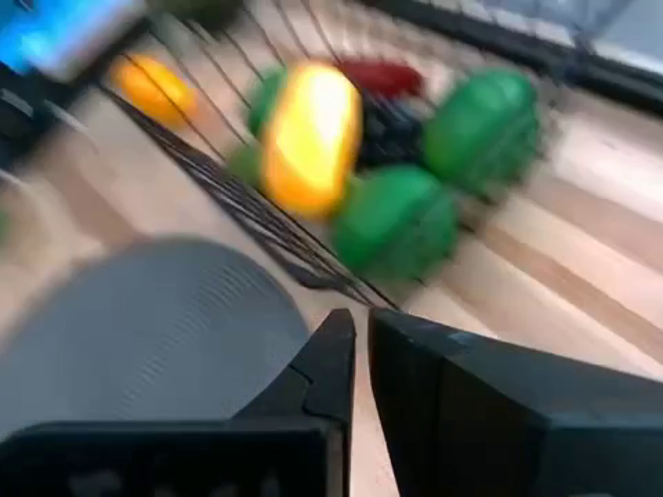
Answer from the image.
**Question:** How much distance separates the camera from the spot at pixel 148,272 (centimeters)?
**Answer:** That's 39.3 cm.

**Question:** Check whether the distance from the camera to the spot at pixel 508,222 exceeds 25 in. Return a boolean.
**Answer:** false

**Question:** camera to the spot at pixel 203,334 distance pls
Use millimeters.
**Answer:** Maybe 345 mm.

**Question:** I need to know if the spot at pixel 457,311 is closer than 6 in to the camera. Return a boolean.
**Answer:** false

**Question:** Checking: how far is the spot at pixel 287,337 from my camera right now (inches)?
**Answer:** Roughly 12.6 in.

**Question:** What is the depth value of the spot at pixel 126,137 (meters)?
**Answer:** Estimated at 0.498 m.

